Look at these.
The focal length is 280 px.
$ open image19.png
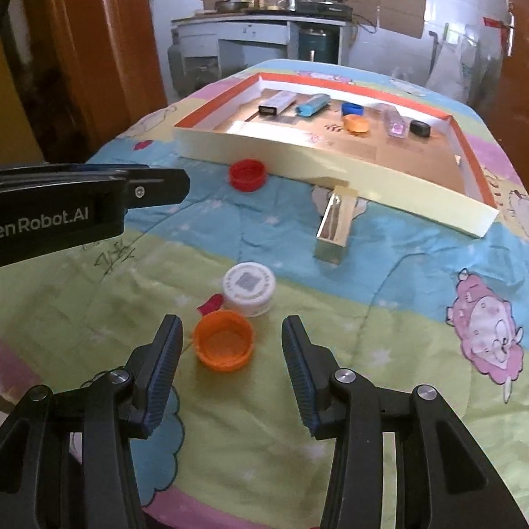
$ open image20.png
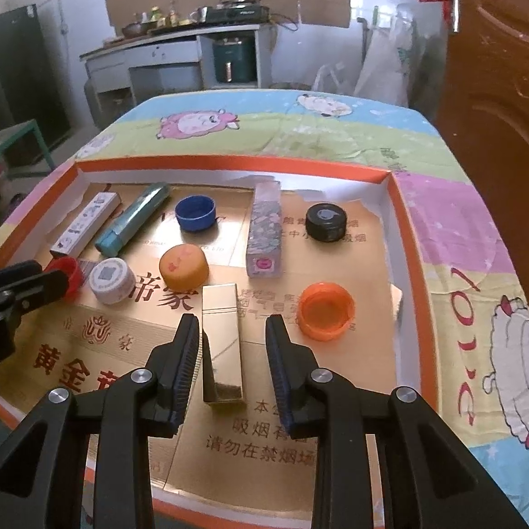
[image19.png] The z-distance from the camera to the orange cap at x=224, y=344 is 5.3 inches.
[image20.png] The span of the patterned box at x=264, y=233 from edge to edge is 0.8 inches.
